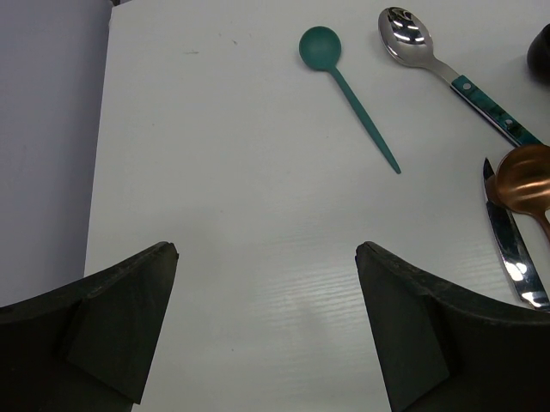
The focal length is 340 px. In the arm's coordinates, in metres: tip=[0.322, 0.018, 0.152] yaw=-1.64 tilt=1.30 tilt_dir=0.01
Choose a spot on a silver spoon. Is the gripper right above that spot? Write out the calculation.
Silver spoon: at (407, 40)
Where the gripper would land: (319, 293)
Offset right in the image ≈ 0.098 m
Offset up in the image ≈ 0.214 m
Image right, in the arm's axes = (cos(yaw), sin(yaw)) = (cos(-1.64), sin(-1.64)) = (-0.069, -0.998)
Image up, in the arm's axes = (-sin(yaw), cos(yaw)) = (0.998, -0.069)
Move = offset right × image right + offset up × image up = 0.098 × (-0.069, -0.998) + 0.214 × (0.998, -0.069) = (0.207, -0.113) m
Goal = tip + move = (0.322, 0.018) + (0.207, -0.113) = (0.529, -0.095) m
Length of the move = √(0.207² + (-0.113)²) = 0.236 m
Lined up (within 0.02 m)? 0.236 ≥ 0.02, so no
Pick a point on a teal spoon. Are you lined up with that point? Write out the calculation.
Teal spoon: at (320, 43)
Where the gripper would land: (319, 293)
Offset right in the image ≈ 0.019 m
Offset up in the image ≈ 0.240 m
Image right, in the arm's axes = (cos(yaw), sin(yaw)) = (cos(-1.64), sin(-1.64)) = (-0.069, -0.998)
Image up, in the arm's axes = (-sin(yaw), cos(yaw)) = (0.998, -0.069)
Move = offset right × image right + offset up × image up = 0.019 × (-0.069, -0.998) + 0.240 × (0.998, -0.069) = (0.238, -0.036) m
Goal = tip + move = (0.322, 0.018) + (0.238, -0.036) = (0.560, -0.018) m
Length of the move = √(0.238² + (-0.036)²) = 0.241 m
Lined up (within 0.02 m)? 0.241 ≥ 0.02, so no
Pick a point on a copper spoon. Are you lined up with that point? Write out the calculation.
Copper spoon: at (522, 184)
Where the gripper would land: (319, 293)
Offset right in the image ≈ 0.155 m
Offset up in the image ≈ 0.065 m
Image right, in the arm's axes = (cos(yaw), sin(yaw)) = (cos(-1.64), sin(-1.64)) = (-0.069, -0.998)
Image up, in the arm's axes = (-sin(yaw), cos(yaw)) = (0.998, -0.069)
Move = offset right × image right + offset up × image up = 0.155 × (-0.069, -0.998) + 0.065 × (0.998, -0.069) = (0.054, -0.159) m
Goal = tip + move = (0.322, 0.018) + (0.054, -0.159) = (0.376, -0.141) m
Length of the move = √(0.054² + (-0.159)²) = 0.168 m
Lined up (within 0.02 m)? 0.168 ≥ 0.02, so no
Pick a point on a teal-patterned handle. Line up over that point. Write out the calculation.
Teal-patterned handle: at (509, 126)
Where the gripper would land: (319, 293)
Offset right in the image ≈ 0.161 m
Offset up in the image ≈ 0.118 m
Image right, in the arm's axes = (cos(yaw), sin(yaw)) = (cos(-1.64), sin(-1.64)) = (-0.069, -0.998)
Image up, in the arm's axes = (-sin(yaw), cos(yaw)) = (0.998, -0.069)
Move = offset right × image right + offset up × image up = 0.161 × (-0.069, -0.998) + 0.118 × (0.998, -0.069) = (0.107, -0.169) m
Goal = tip + move = (0.322, 0.018) + (0.107, -0.169) = (0.429, -0.151) m
Length of the move = √(0.107² + (-0.169)²) = 0.200 m
Already lined up (within 0.02 m)? 0.200 ≥ 0.02, so no
